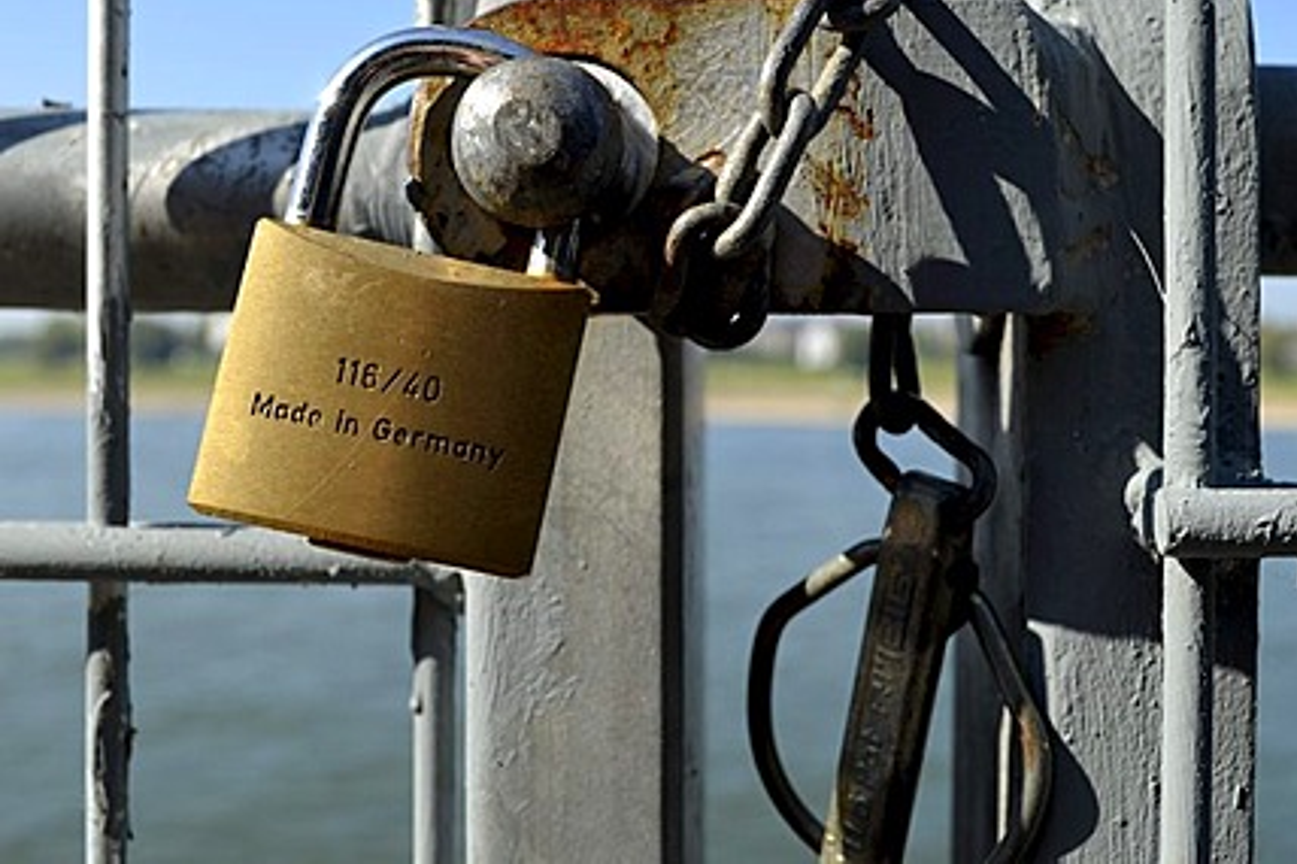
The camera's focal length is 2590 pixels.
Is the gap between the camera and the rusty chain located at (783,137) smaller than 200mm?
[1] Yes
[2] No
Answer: [2] No
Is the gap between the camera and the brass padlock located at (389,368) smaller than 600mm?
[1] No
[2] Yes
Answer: [2] Yes
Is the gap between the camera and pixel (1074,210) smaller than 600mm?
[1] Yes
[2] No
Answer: [1] Yes
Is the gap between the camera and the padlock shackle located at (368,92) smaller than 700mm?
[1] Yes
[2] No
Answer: [1] Yes
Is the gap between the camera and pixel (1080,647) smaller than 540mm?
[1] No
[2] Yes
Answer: [2] Yes
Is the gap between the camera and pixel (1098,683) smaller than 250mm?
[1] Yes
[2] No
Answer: [2] No
